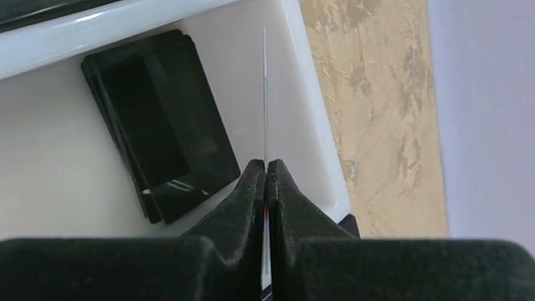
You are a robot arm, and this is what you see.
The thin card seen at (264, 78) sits 45 millimeters from the gripper's fingertips.
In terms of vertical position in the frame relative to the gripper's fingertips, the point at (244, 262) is further down.
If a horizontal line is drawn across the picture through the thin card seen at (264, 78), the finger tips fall below it.
